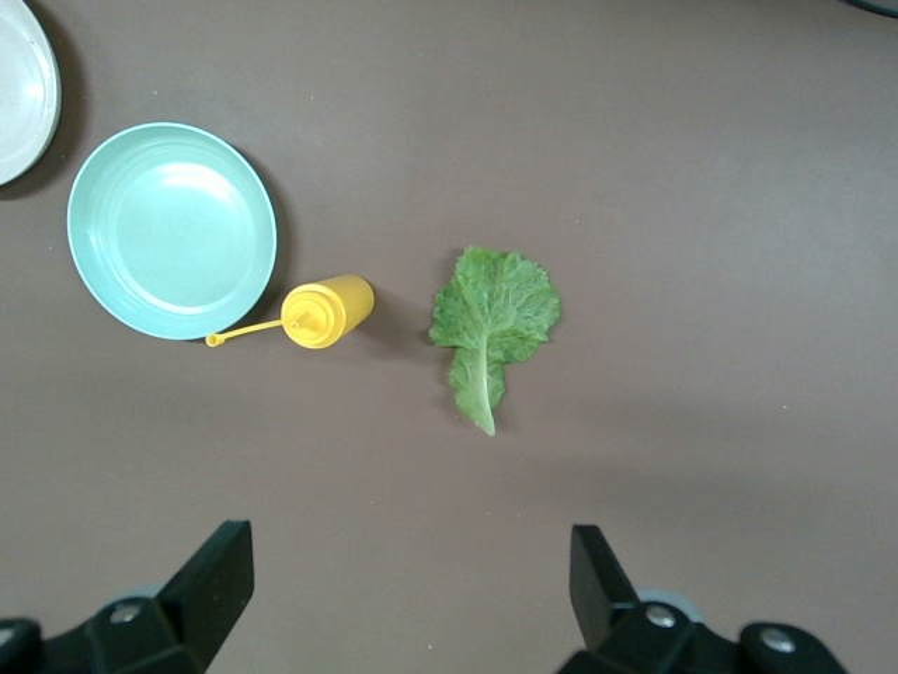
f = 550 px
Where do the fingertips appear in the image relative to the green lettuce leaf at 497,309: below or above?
Below

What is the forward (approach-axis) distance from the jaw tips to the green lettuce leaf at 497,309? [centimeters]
35 cm

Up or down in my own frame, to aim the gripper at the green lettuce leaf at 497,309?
Up

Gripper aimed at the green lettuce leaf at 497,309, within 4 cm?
No

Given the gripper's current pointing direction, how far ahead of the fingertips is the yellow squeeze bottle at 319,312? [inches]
9 in

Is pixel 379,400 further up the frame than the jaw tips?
Yes

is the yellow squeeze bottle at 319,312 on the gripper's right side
No

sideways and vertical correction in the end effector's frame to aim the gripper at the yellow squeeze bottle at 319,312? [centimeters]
Left 8 cm and up 5 cm

